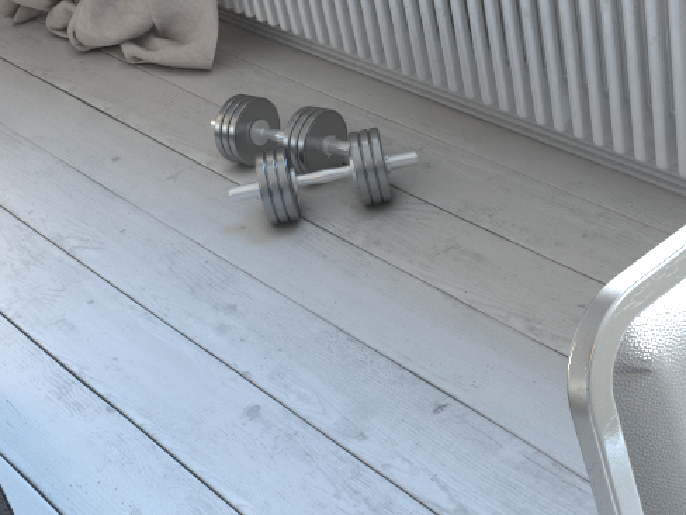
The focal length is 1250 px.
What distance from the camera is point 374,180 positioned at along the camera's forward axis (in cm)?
209

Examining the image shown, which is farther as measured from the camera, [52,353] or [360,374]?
[52,353]

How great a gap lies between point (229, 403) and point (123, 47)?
1.29 metres

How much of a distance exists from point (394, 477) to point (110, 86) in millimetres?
1463

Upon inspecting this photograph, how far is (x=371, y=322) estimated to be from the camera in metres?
1.88

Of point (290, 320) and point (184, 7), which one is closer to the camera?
point (290, 320)

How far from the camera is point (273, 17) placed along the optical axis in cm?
260

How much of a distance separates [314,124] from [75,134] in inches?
25.6

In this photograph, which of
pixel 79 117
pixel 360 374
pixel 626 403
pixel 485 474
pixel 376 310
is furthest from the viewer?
pixel 79 117

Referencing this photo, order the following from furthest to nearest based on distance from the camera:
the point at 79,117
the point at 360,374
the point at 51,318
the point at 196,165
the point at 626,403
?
the point at 79,117 → the point at 196,165 → the point at 51,318 → the point at 360,374 → the point at 626,403

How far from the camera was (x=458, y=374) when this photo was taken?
1.74 meters

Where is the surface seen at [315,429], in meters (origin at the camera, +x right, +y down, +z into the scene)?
(-0.04, 0.23, 1.71)

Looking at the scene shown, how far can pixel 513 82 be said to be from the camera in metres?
2.06

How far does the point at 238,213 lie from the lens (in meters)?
2.23

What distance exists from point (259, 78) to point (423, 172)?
1.98ft

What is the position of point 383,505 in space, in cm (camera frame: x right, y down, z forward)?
(5, 31, 157)

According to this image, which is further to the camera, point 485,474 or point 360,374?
point 360,374

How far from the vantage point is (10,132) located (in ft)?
8.79

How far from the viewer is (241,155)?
90.9 inches

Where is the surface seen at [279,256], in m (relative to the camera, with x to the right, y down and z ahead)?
(-0.10, 0.00, 2.08)

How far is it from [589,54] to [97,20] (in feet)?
4.42

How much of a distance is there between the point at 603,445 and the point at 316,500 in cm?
110

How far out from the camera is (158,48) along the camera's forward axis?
2796 millimetres
